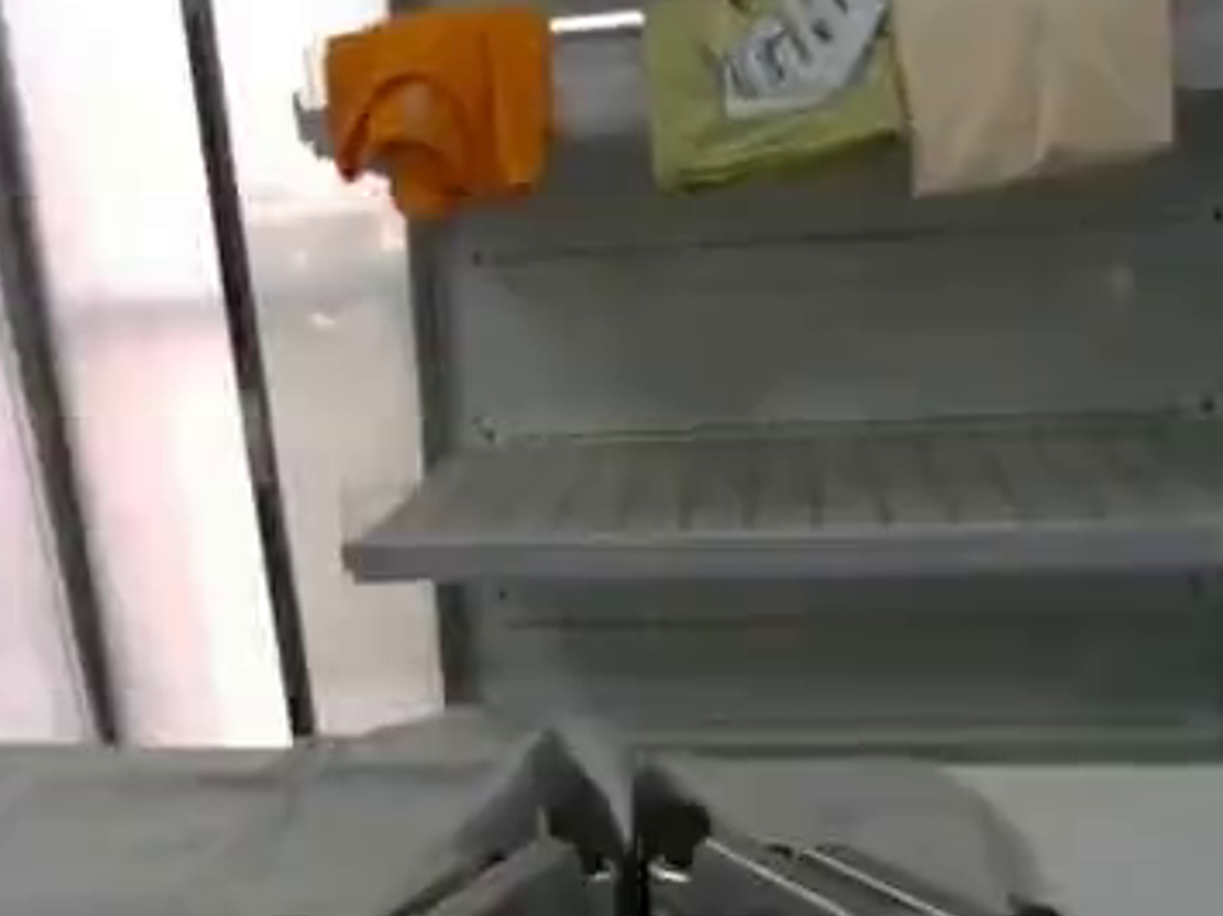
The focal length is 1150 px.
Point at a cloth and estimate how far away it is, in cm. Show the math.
Location: (1038, 32)
Edge pixels: (904, 85), (1170, 50)
Size in the image = √((1170 - 904)² + (85 - 50)²) = 268 px
Real size ≈ 18.8 cm
Distance from the camera = focal length · real size / size in the image = 1150 · 18.8 / 268 = 80.7 cm
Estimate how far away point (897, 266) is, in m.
1.226
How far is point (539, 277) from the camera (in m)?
1.290
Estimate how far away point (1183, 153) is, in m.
1.154
